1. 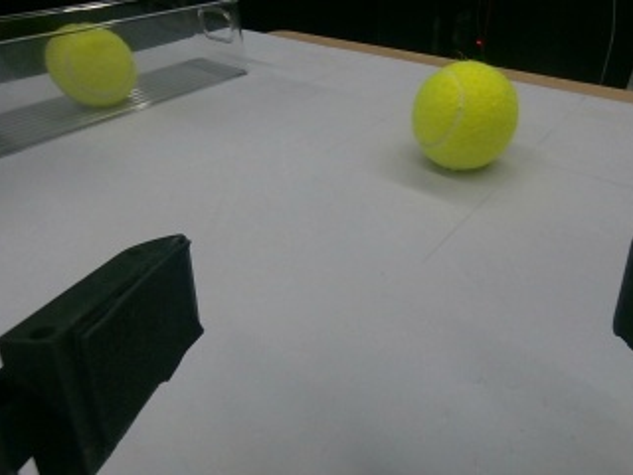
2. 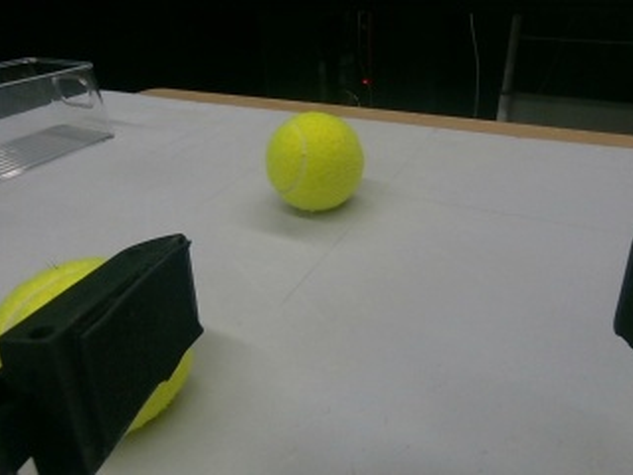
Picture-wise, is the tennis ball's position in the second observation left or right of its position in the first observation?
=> left
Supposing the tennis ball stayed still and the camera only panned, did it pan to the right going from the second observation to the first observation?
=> no
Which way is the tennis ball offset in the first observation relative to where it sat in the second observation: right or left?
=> right
